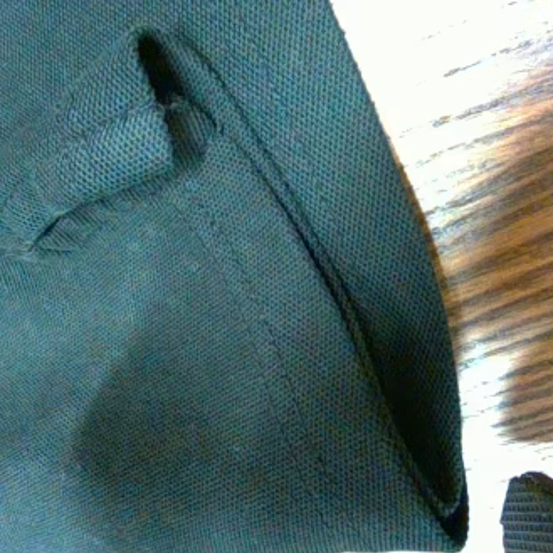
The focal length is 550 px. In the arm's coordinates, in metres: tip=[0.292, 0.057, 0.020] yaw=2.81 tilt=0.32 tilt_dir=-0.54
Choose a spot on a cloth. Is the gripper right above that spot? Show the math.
Cloth: pixel (74, 286)
Spot straight below the gripper: (276, 438)
Gap right in the picture ≈ -0.052 m
Gap up in the picture ≈ 0.024 m
Picture right, in the arm's axes = (cos(yaw), sin(yaw)) = (cos(2.81), sin(2.81)) = (-0.946, 0.326)
Picture up, in the arm's axes = (-sin(yaw), cos(yaw)) = (-0.326, -0.946)
Move = gap right × picture right + gap up × picture up = -0.052 × (-0.946, 0.326) + 0.024 × (-0.326, -0.946) = (0.041, -0.040) m
Target = tip + move = (0.292, 0.057) + (0.041, -0.040) = (0.333, 0.017) m
Length of the move = √(0.041² + (-0.040)²) = 0.057 m
Lined up (within 0.02 m)? 0.057 ≥ 0.02, so no
